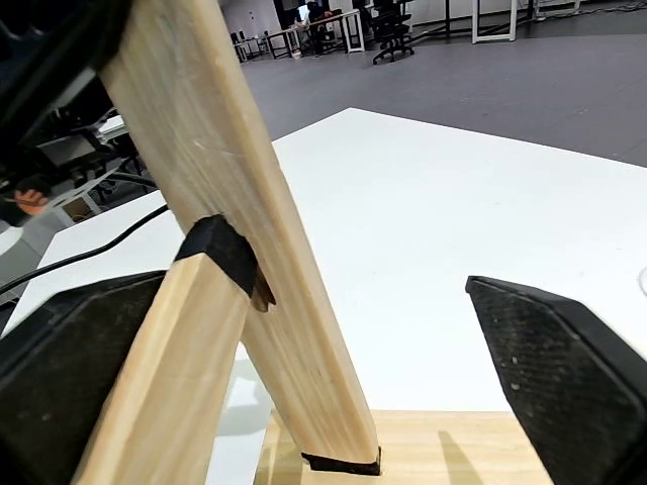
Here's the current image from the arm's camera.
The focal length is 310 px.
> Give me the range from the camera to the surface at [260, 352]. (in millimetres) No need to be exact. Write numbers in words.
One hundred twenty-three millimetres.
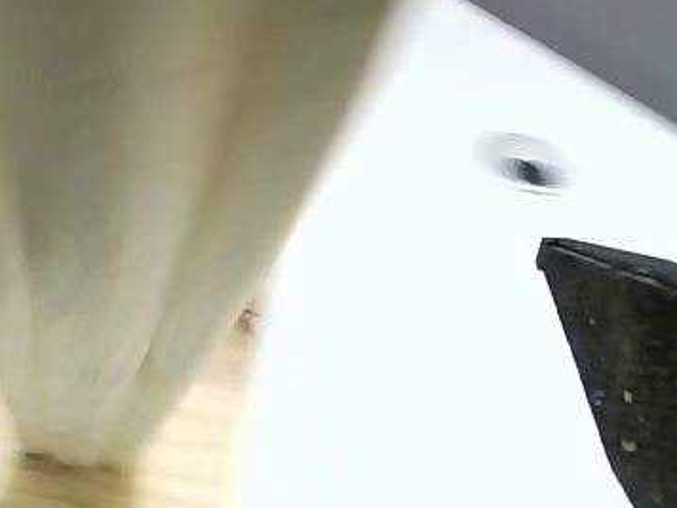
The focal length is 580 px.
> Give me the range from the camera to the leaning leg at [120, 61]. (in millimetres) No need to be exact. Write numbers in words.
Forty-six millimetres.
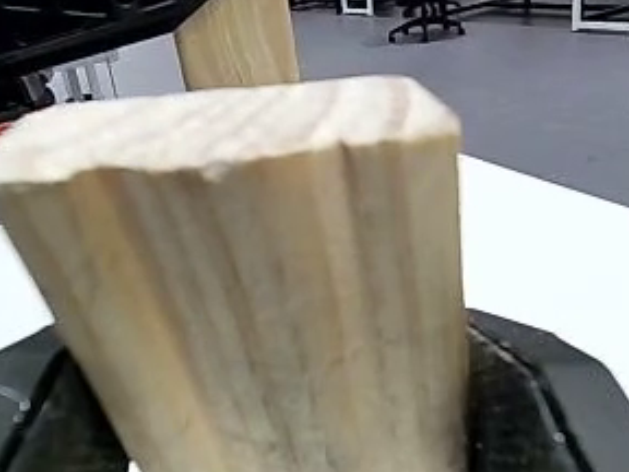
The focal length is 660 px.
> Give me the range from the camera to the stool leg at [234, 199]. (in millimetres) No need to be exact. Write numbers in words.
Sixty-six millimetres.
